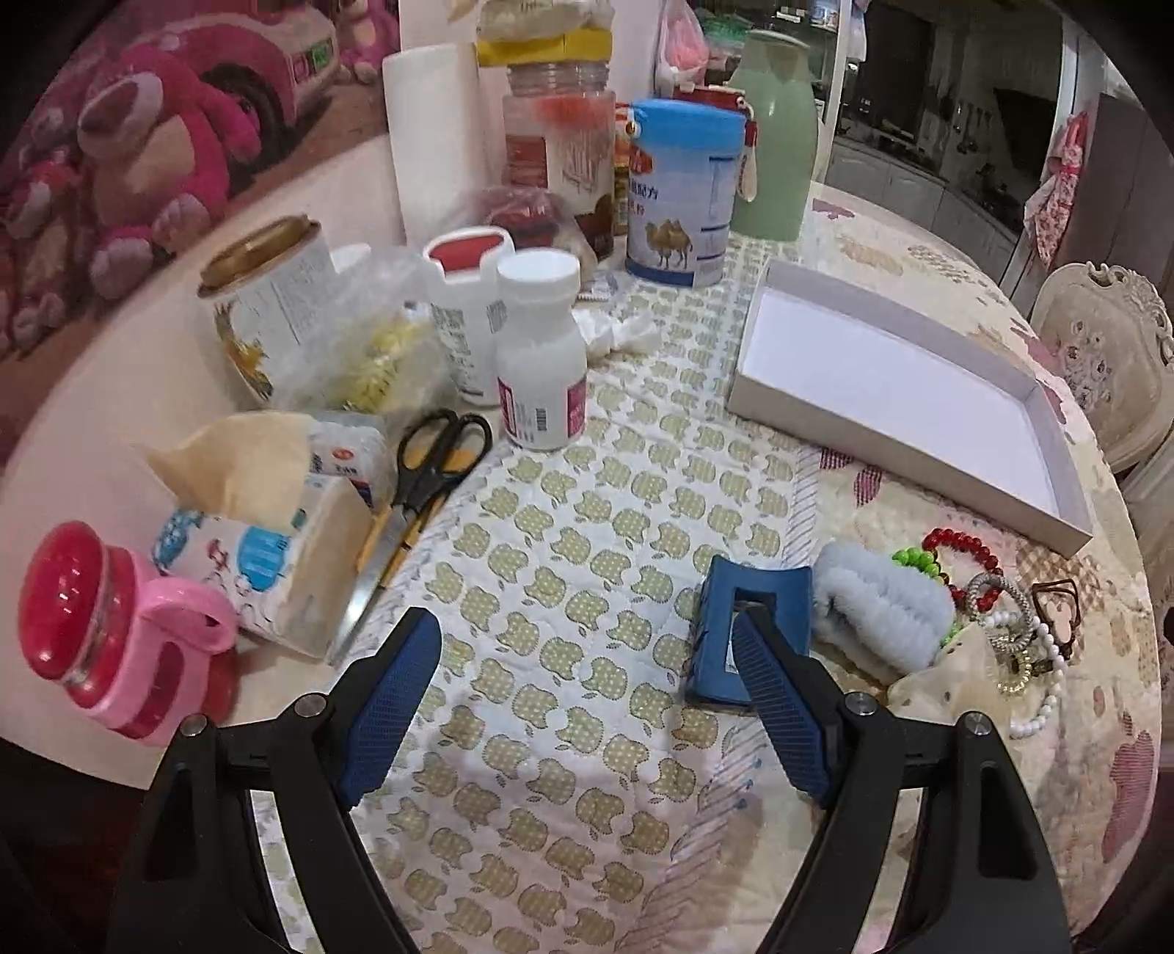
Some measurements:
As for the white tray and the white pill bottle @ (540, 343), the farther away is the white tray.
A grasp on the white pill bottle @ (540, 343) requires a jaw opening of about 0.05 metres.
The white pill bottle @ (540, 343) lies at a distance from the white tray @ (837, 365) of about 0.25 metres.
